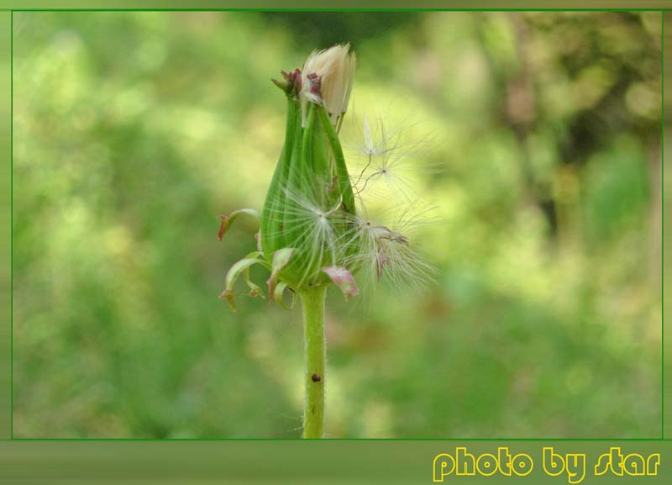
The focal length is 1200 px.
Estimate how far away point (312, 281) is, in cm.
14.1
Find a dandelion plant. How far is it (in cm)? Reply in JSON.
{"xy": [319, 216], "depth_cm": 13.9}
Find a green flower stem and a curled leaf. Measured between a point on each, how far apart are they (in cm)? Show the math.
Green flower stem: at (314, 360), depth ~ 14.3 cm
Curled leaf: at (237, 273), depth ~ 14.2 cm
Gap in the image plane ~ 1.4 cm
Depth gap = 14.3 - 14.2 = 0.1 cm
Distance = sqrt(gap in the image plane**2 + depth gap**2) = sqrt(1.4**2 + 0.1**2) = 1.4 cm
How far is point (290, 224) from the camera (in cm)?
14.0
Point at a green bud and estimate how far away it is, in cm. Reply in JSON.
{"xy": [311, 175], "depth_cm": 14.0}
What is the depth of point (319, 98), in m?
0.138
